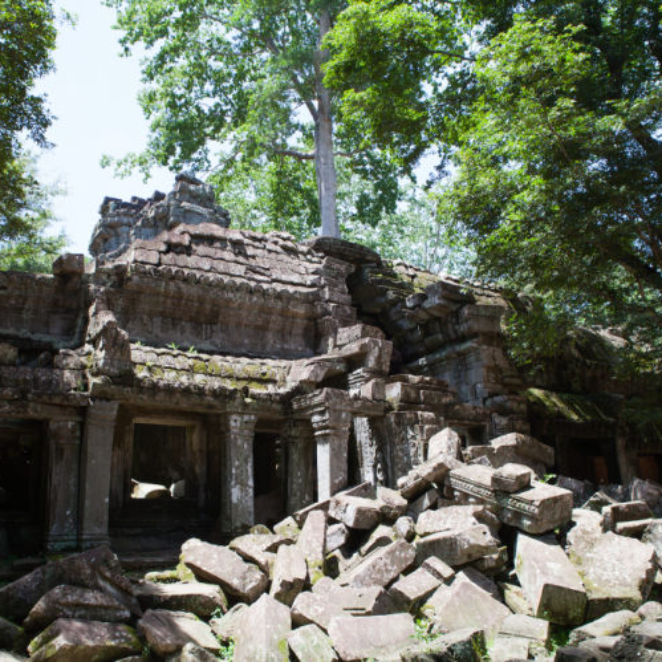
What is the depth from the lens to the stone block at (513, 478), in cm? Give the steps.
Edge pixels: (491, 477), (531, 477)
Actual span across the view ≈ 40.2 cm
Span in the image = 531 − 491 = 40 px
Focal length ≈ 630 px
Depth = focal length × actual span ÷ span in the image = 630 × 40.2 ÷ 40 = 633.1 cm
